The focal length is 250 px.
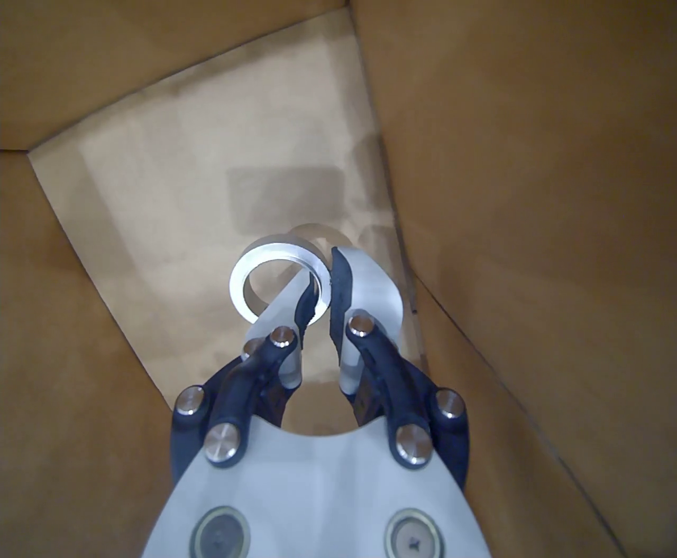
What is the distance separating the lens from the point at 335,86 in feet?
0.418

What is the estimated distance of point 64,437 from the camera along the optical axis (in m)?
0.143

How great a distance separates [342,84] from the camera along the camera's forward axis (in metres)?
0.127

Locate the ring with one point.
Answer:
[240, 279]

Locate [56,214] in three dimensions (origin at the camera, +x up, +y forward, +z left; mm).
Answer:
(37, 162, 185)

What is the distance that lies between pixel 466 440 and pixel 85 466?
0.749ft

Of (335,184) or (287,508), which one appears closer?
(287,508)

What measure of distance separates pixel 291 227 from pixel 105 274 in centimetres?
14.1

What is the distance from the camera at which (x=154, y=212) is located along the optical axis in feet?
0.515

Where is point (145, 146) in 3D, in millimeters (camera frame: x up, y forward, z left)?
(72, 144, 107)

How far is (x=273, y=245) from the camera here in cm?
12.8

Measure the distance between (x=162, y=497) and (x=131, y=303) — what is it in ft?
0.535

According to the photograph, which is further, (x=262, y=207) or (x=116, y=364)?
(x=116, y=364)

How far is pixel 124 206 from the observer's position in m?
0.157

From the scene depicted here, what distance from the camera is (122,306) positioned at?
18.3 centimetres

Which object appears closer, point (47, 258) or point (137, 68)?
point (137, 68)

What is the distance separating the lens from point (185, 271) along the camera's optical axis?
169 mm

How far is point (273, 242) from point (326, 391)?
0.431 ft
